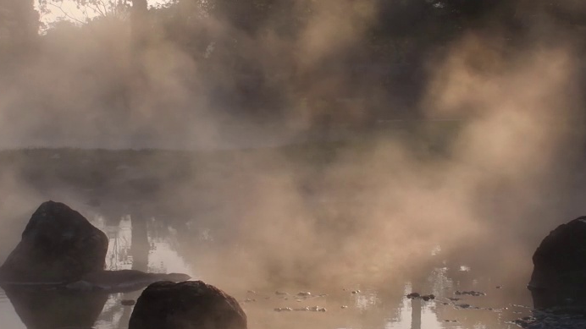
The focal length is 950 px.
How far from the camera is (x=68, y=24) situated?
38869 mm

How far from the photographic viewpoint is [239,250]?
1174cm

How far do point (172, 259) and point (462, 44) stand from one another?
65.0 ft

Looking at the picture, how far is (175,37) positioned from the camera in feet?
86.6

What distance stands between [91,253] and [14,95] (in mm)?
17121

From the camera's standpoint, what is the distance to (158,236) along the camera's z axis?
13184 millimetres

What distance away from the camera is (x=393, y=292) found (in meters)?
9.19

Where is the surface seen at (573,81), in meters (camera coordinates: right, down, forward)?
(7.56, -2.23, 25.52)

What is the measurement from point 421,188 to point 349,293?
30.6ft

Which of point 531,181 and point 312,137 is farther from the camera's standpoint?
point 312,137

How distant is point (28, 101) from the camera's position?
1000 inches

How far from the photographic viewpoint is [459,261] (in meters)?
11.0

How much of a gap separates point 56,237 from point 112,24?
26418 millimetres

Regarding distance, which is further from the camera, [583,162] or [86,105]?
[86,105]

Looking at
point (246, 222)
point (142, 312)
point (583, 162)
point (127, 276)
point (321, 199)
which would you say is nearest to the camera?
point (142, 312)

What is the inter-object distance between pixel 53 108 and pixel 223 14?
5333mm

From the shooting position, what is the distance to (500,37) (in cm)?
2848

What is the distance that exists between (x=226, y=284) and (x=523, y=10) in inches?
810

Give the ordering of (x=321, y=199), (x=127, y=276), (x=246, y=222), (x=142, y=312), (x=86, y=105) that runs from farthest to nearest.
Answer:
(x=86, y=105)
(x=321, y=199)
(x=246, y=222)
(x=127, y=276)
(x=142, y=312)

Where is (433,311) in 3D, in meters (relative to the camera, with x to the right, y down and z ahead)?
(1.25, 1.31, 8.44)

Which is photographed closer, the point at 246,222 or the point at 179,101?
the point at 246,222

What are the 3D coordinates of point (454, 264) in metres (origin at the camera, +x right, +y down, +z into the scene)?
(1.84, 1.14, 10.83)

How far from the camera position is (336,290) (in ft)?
30.3
